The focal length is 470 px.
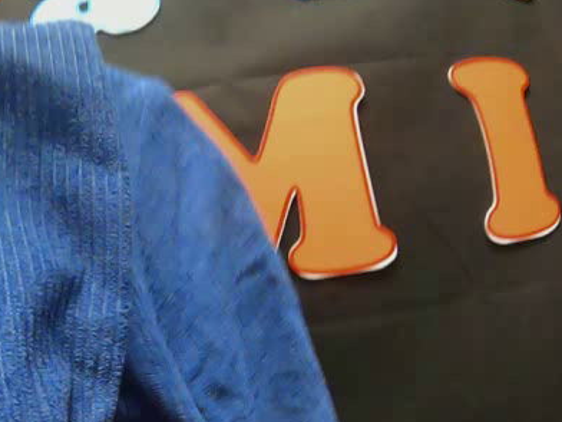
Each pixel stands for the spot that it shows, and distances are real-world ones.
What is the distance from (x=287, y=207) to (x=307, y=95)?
0.623 feet

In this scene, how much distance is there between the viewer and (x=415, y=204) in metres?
0.681

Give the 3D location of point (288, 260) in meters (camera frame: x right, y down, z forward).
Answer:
(0.013, 0.079, 0.669)

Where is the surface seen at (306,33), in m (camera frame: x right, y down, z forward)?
(0.067, -0.309, 0.693)

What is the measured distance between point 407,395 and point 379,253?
10.32 inches

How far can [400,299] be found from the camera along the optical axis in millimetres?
682

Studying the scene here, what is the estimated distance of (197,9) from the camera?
69.8cm

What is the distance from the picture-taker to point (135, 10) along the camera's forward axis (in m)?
0.697

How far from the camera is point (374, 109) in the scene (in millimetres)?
684

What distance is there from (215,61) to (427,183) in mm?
380

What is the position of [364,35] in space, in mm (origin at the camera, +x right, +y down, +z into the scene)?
(165, -306, 694)

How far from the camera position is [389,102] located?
0.685m

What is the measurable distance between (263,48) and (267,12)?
7.9 cm

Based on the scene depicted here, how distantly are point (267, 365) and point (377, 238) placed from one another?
1.650ft

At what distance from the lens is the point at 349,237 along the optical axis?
673 mm

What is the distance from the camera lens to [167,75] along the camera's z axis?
2.233ft

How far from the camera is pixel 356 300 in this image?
2.230 ft

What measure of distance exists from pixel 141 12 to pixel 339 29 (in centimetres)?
33.0
